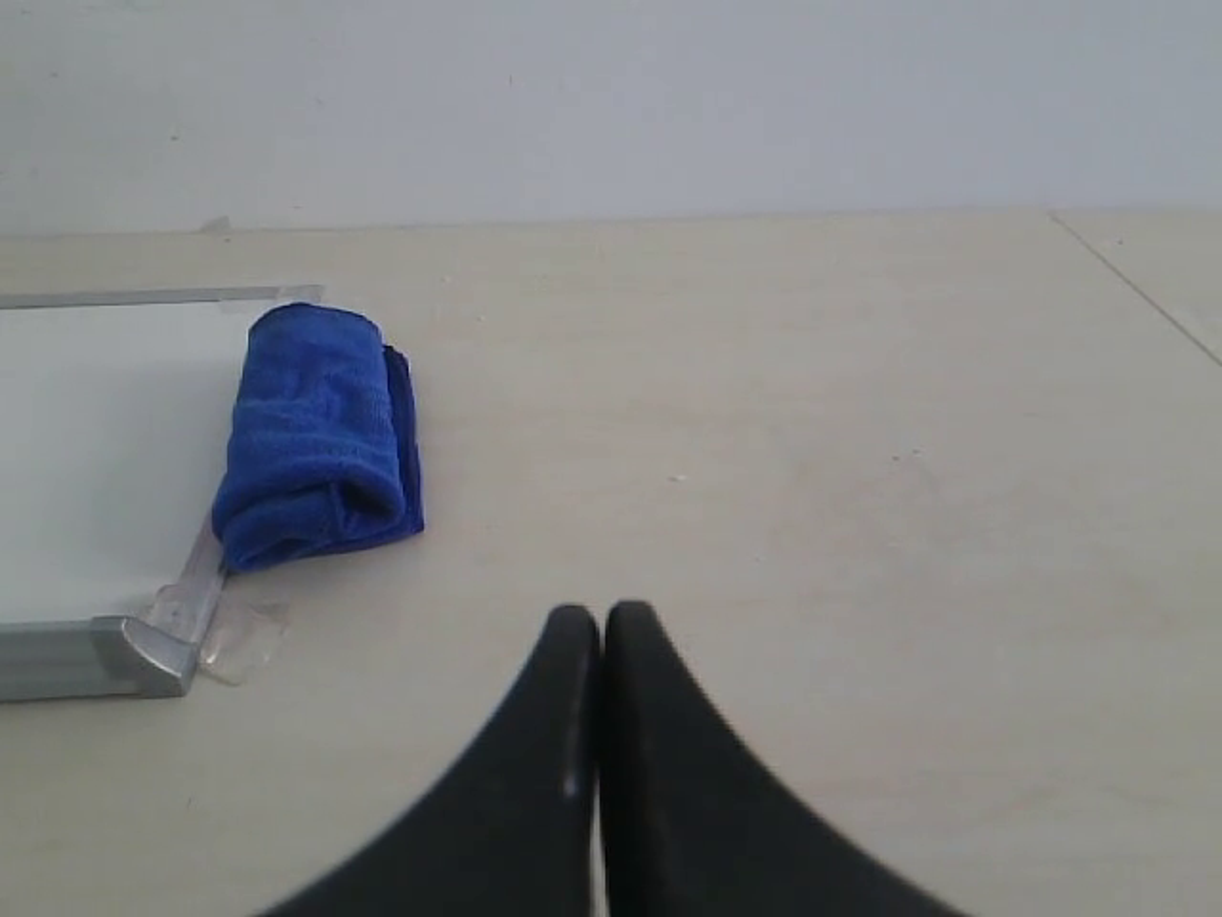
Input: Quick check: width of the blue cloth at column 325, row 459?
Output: About 8.6 cm across.
